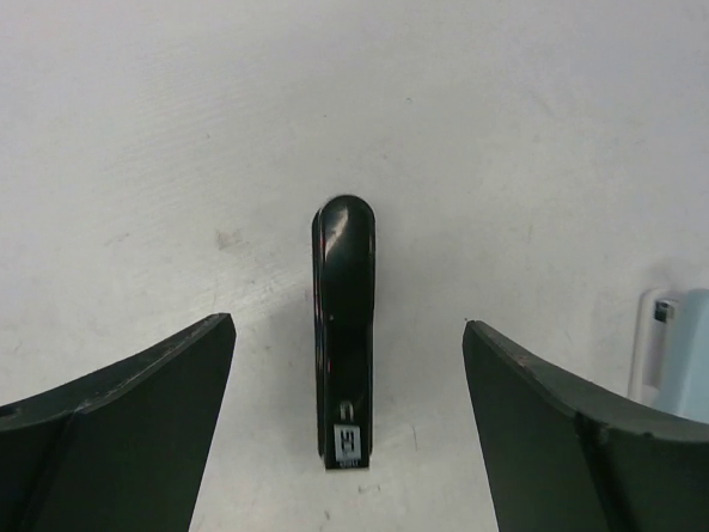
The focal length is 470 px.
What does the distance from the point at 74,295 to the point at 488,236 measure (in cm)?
24.9

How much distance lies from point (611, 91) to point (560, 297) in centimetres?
14.0

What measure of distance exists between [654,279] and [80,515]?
1.071ft

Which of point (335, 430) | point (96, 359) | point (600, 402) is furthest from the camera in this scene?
point (96, 359)

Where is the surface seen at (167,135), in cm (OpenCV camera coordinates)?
(-11.2, -7.8, 28.4)

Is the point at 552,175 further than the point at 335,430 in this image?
Yes

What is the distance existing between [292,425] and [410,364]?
0.08 meters

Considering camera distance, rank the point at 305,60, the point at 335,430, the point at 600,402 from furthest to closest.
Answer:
1. the point at 305,60
2. the point at 335,430
3. the point at 600,402

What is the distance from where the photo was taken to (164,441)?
101 millimetres

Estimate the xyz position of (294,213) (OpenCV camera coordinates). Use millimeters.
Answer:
(-36, -31, 285)

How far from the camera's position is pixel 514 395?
0.320 feet

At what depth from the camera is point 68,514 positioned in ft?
0.23

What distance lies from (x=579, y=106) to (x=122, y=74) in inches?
11.25

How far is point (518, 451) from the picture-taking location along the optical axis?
0.10m

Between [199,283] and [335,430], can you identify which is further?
[199,283]

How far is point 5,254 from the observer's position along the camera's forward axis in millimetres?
272

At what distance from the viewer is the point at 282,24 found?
0.29 metres

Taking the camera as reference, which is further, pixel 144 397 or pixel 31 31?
pixel 31 31

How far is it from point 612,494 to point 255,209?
25.1 cm

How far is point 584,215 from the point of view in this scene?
0.30 metres

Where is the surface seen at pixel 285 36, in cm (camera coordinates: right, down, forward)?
(-4.3, -14.2, 29.3)

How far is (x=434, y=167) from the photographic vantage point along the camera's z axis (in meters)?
0.29

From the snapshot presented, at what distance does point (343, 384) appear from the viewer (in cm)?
23.7
